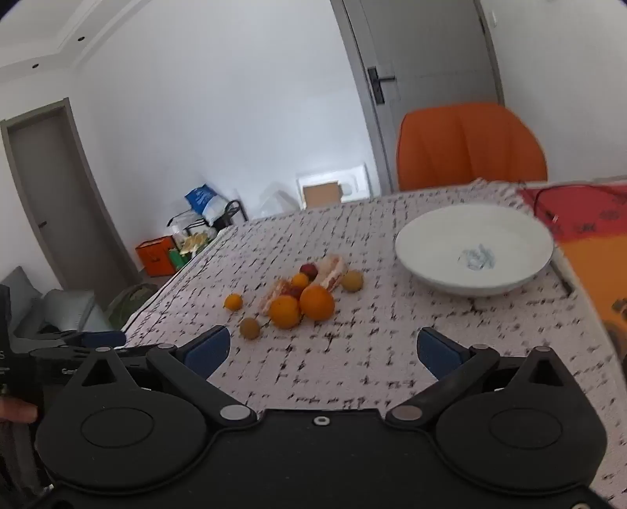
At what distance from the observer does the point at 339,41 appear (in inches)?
55.02

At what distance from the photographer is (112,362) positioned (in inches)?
2.58

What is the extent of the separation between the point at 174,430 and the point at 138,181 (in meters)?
2.771

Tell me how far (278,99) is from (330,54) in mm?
446

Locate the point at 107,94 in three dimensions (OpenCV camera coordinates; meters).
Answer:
(-1.913, -1.464, 1.765)

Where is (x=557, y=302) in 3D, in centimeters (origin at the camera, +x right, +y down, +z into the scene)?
(25.6, 4.8, 24.0)

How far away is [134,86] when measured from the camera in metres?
1.715

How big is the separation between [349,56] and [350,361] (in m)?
1.748

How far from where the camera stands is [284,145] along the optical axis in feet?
6.025

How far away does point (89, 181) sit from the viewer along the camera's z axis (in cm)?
206.1

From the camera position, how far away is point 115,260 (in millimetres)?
2391

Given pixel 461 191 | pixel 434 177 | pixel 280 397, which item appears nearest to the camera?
pixel 280 397

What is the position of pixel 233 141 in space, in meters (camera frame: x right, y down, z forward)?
(-0.621, -0.818, 1.881)

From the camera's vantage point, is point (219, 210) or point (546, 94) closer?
point (546, 94)

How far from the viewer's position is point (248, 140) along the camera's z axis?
1.861 metres

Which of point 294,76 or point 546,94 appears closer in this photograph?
point 546,94

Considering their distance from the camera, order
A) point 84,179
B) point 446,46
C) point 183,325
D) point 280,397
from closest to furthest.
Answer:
point 280,397
point 183,325
point 446,46
point 84,179

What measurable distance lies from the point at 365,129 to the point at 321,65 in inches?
19.23

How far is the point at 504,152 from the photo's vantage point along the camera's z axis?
0.720 metres

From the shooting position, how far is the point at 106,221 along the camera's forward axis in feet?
7.418

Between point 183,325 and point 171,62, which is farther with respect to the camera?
point 171,62

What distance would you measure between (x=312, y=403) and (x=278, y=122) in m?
1.847

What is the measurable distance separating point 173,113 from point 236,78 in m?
0.593
